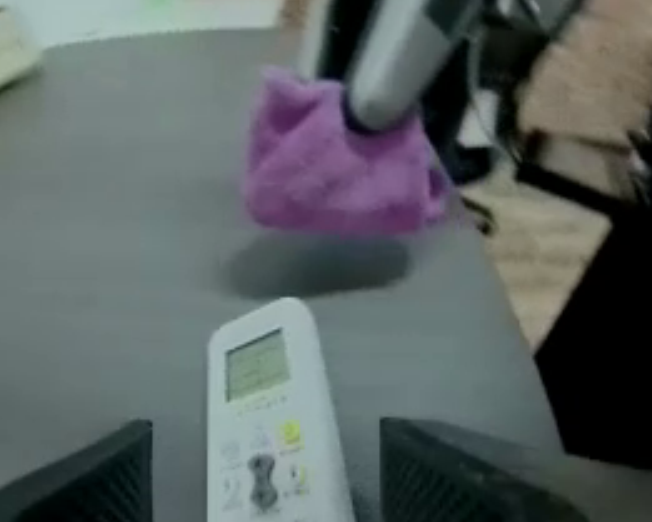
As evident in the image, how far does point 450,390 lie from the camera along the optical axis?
167mm

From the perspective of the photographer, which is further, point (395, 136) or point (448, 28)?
point (395, 136)

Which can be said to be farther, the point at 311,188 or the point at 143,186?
the point at 143,186

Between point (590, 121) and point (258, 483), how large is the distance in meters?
2.151

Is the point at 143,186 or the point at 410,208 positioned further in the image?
the point at 143,186

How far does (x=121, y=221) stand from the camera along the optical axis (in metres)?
0.236

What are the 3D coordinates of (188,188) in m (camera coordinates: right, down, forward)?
(-0.104, -0.055, 0.269)

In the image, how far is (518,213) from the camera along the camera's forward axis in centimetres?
154.6

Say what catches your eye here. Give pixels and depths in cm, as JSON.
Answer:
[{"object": "cloth", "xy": [340, 163], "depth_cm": 16.1}, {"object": "white remote control", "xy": [266, 463], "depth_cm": 12.2}]

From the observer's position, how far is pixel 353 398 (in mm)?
161

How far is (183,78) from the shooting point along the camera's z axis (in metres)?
0.464

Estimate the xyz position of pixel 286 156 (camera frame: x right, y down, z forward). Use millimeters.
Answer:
(-16, -45, 156)

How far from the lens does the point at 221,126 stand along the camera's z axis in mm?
350

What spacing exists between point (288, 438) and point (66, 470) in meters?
0.083

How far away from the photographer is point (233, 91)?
0.425 metres

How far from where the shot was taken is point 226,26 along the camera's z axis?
75.0 cm

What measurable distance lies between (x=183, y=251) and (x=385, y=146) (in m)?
0.134

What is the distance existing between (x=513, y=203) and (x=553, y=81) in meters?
0.597
